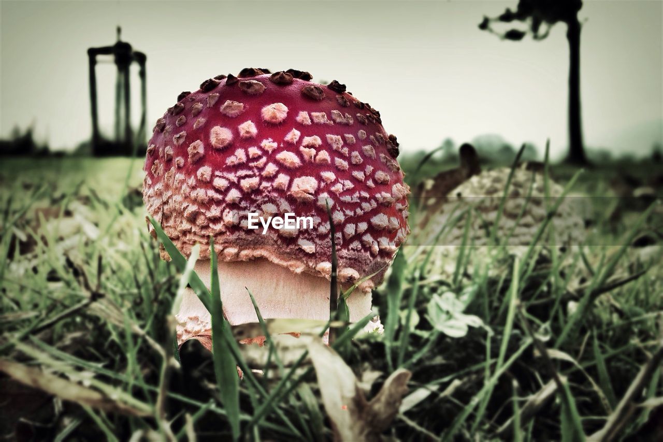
Query: Check whether the distance from the camera to the fly agaric mushroom seen at (274, 180) is below 9.3 cm.
Result: No.
Query: Are the camera and the green grass blade seen at (224, 350) less than 8 cm apart?
Result: No.
Query: The dead leaf seen at (352, 396) from pixel (321, 305), distance? A rough figure will do. Tell me briefly.
Result: roughly 5 cm
